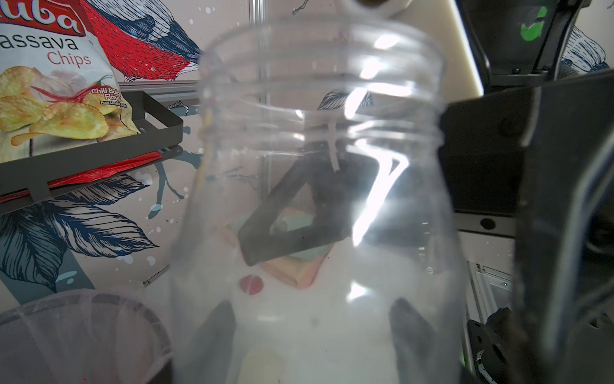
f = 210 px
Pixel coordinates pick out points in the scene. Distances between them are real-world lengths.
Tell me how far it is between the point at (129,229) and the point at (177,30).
17.8 inches.
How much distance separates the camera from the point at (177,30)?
19.8 inches.
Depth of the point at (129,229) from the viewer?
20.1 inches.
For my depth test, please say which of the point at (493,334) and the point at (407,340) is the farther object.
The point at (493,334).
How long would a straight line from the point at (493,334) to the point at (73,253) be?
35.0 inches.
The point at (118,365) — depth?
8.5 inches.
